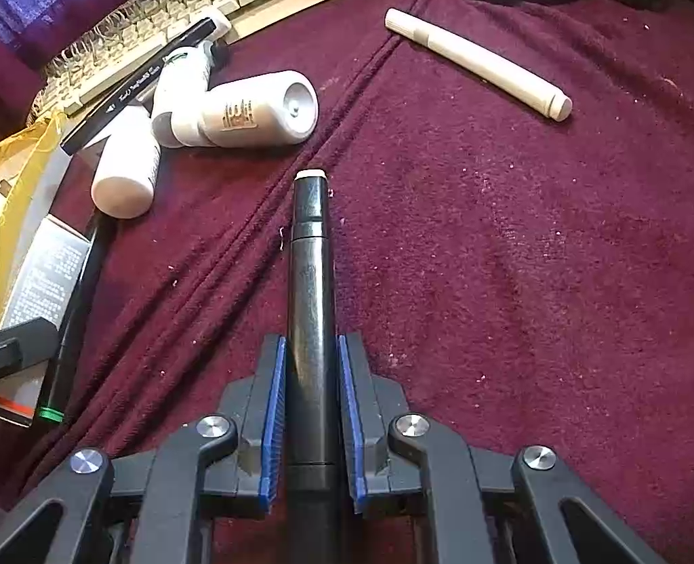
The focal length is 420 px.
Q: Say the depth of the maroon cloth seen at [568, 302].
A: The depth is 11.7cm.
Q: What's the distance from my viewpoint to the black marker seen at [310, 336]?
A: 12.1cm.
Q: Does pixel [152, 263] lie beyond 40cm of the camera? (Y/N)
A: N
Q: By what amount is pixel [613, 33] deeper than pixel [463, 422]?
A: Pixel [613, 33] is farther by 4.1cm.
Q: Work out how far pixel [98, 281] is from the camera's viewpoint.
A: Maybe 19.7cm.
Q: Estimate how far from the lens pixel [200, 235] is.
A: Pixel [200, 235] sits about 18.4cm away.
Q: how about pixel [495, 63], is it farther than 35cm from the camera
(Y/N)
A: N
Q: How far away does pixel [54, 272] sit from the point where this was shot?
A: 15.4cm or so.
